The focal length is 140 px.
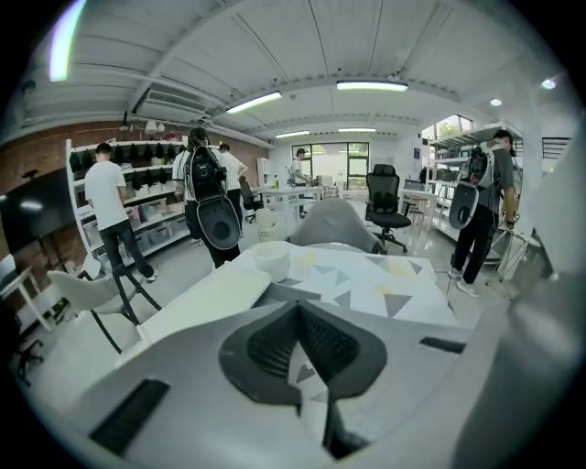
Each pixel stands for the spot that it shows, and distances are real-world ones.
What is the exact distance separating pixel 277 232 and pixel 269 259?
1310 mm

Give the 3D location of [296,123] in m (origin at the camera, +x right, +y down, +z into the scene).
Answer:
(0.053, -3.604, 3.849)

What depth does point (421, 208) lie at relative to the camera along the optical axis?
91.06 inches

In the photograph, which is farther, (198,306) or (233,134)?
(233,134)

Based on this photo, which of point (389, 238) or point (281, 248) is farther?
point (389, 238)

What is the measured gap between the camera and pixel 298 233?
31.96 inches

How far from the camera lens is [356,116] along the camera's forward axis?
131.70 inches

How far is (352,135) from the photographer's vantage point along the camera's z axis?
15.052ft

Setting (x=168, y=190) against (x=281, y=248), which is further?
(x=168, y=190)

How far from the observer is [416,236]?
81.47 inches

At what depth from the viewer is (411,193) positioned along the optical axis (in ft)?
7.134

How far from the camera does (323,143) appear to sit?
16.078ft

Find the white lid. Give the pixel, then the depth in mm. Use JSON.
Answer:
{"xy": [225, 296], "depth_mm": 240}

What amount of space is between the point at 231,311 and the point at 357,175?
239.66 inches

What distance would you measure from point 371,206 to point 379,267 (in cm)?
184.6

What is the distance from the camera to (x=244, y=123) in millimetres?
3611

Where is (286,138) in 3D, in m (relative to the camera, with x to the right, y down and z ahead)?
(-0.348, -3.876, 5.053)

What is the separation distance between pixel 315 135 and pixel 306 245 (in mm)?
5682
